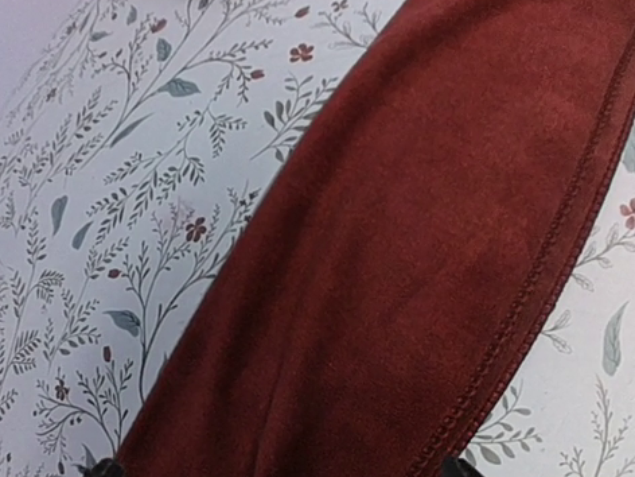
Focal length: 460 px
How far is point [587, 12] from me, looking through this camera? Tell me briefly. About 8.2 inches.
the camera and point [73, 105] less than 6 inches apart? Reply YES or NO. NO
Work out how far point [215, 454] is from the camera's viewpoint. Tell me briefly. It's roughly 7.8 inches from the lens.
